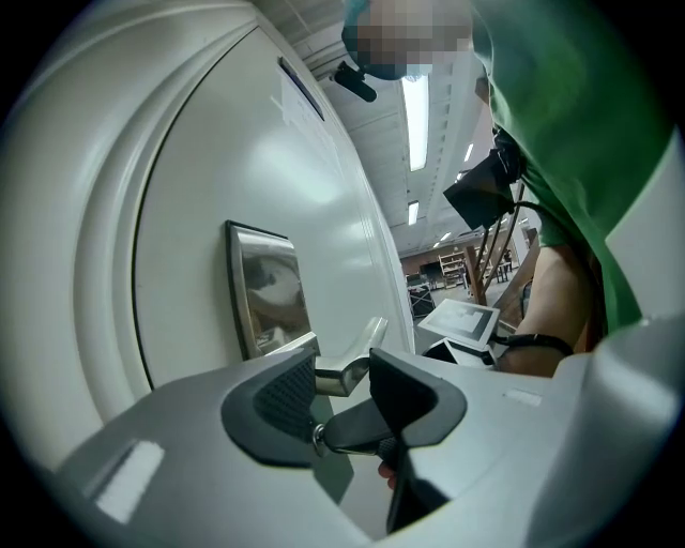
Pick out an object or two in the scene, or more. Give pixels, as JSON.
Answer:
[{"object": "key ring", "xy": [318, 436]}]

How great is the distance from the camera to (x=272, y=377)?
59mm

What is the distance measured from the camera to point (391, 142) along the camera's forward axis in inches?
51.62

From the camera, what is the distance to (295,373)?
74 millimetres

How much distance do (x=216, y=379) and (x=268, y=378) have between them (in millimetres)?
23

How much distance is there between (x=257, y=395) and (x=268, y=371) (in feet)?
0.044

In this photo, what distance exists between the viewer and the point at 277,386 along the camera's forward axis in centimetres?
6.0

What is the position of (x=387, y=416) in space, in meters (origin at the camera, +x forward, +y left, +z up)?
(0.067, -0.024, -0.077)

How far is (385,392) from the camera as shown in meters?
0.068

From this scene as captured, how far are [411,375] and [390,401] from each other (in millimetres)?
25

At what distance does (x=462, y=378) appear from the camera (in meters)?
0.046

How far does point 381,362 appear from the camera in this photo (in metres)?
0.072

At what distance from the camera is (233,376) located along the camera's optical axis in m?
0.055

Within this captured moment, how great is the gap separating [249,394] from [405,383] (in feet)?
0.200

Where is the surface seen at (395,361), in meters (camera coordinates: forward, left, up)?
(0.067, -0.024, -0.041)
